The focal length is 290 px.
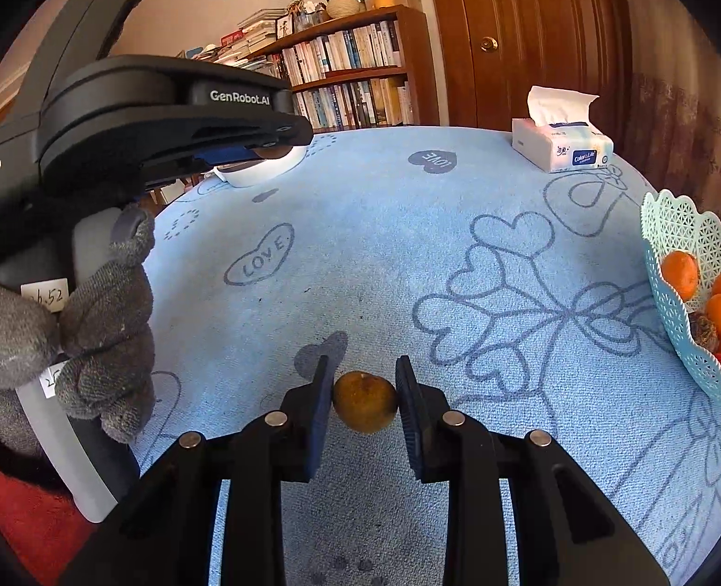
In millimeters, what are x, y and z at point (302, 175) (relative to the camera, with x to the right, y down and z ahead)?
(-77, -156, 354)

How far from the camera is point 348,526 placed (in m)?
0.100

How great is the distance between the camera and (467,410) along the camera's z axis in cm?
12.9

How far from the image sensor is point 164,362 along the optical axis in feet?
0.608

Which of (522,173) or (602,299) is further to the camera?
(522,173)

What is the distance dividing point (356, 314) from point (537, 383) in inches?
4.65

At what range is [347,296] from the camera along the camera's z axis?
7.81 inches

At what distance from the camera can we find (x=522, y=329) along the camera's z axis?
0.151 meters

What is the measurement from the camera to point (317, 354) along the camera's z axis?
17.1cm

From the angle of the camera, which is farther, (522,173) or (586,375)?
(522,173)

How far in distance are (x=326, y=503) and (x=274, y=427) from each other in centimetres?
7.2

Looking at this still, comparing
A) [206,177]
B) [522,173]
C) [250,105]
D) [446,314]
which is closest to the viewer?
[250,105]

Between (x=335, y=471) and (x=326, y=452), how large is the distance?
0.037 feet

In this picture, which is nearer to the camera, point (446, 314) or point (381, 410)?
point (381, 410)

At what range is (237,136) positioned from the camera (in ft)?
0.284

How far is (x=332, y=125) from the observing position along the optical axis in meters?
1.207

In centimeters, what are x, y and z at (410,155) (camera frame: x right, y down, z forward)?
(6.6, -18.0, 34.3)

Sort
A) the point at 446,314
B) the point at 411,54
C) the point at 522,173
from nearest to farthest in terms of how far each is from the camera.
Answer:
the point at 446,314 → the point at 522,173 → the point at 411,54

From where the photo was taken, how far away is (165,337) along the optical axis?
20.3cm

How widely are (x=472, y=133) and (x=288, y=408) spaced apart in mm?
448

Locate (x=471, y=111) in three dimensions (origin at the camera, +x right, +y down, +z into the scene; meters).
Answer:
(0.472, -0.776, 0.986)

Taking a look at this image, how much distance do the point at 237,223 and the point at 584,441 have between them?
0.360 metres

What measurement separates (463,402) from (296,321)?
0.118 meters
